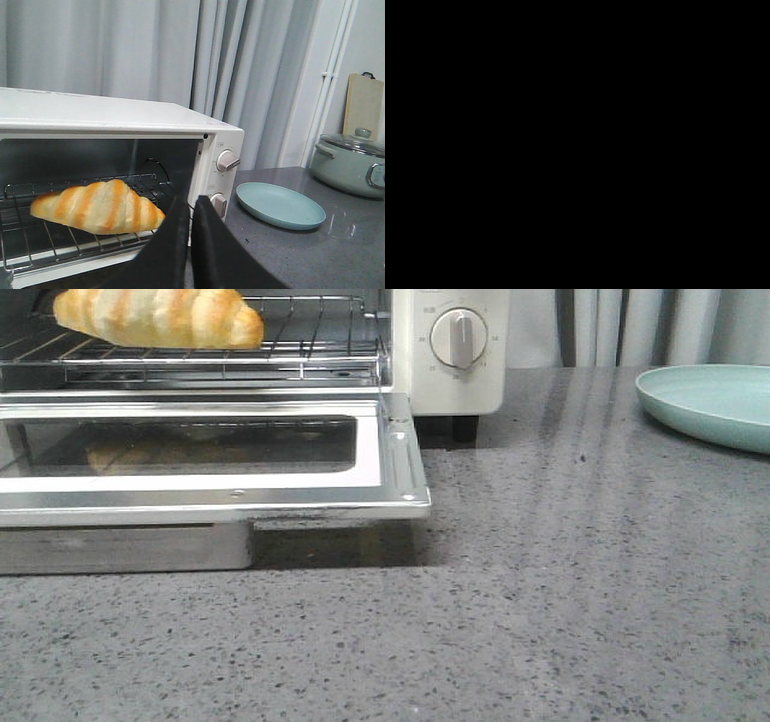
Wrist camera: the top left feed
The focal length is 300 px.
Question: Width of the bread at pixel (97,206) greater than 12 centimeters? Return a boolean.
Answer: False

